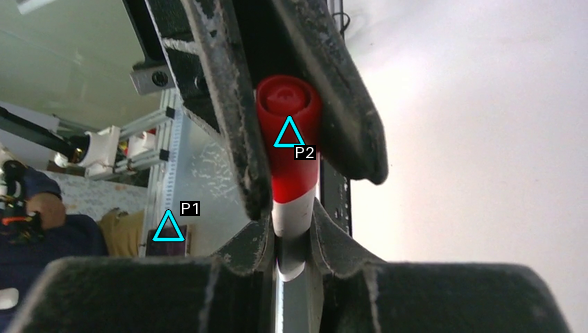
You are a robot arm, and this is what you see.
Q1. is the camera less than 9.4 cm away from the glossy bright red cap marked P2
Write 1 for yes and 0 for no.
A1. 1

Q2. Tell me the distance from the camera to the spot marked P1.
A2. 71.3 cm

